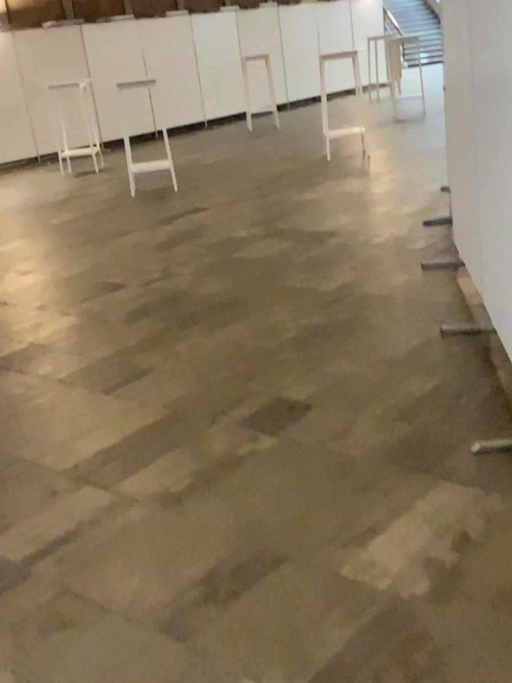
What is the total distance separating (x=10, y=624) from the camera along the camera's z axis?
2.49m

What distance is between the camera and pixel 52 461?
138 inches

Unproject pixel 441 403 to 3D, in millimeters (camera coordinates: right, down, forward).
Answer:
(732, 243, 3518)

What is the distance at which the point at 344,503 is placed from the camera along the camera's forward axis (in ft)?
9.43

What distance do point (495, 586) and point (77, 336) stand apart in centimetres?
285

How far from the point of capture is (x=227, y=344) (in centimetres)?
436

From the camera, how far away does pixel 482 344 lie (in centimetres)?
406

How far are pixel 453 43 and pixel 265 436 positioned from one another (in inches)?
70.7

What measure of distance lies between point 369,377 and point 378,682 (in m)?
1.87

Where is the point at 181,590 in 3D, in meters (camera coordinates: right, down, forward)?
(-0.21, 0.70, 2.53)

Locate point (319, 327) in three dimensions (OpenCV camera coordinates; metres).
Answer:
(0.32, -0.07, 4.45)

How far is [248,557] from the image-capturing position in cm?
264

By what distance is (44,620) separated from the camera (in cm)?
248

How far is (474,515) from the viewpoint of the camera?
272 cm

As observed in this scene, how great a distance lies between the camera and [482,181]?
373 centimetres
